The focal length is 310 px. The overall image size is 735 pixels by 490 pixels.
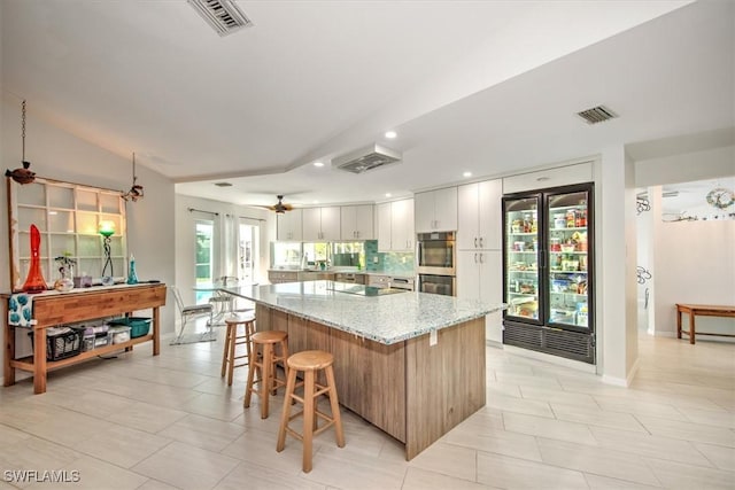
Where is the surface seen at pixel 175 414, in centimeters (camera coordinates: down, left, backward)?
(138, 156, -251)

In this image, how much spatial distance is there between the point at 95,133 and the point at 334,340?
12.2ft

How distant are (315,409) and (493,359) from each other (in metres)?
2.44

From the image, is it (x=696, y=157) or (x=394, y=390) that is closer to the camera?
(x=394, y=390)

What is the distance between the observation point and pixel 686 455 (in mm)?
2008

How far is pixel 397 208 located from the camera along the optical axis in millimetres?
5961

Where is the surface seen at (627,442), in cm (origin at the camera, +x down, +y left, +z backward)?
(136, -179, -214)

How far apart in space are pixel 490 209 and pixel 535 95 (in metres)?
2.33

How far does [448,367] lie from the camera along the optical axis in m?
2.27

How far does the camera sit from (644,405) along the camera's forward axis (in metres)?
2.65

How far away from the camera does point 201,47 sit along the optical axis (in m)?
2.01

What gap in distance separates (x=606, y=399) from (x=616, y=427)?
0.52 metres

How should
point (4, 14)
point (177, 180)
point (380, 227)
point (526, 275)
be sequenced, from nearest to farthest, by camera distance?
1. point (4, 14)
2. point (526, 275)
3. point (177, 180)
4. point (380, 227)

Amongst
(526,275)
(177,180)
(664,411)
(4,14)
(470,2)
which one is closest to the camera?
(470,2)

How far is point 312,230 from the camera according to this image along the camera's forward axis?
6949mm

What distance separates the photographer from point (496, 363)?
3639 mm

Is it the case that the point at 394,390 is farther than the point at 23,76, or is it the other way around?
the point at 23,76

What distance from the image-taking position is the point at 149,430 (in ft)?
7.51

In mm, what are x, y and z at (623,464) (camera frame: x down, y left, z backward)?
(1356, -1580, -1917)

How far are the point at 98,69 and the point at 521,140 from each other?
354 centimetres

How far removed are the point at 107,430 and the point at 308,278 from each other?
454 centimetres

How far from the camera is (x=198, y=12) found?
5.60 feet

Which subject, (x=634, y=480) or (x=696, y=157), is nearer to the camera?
(x=634, y=480)
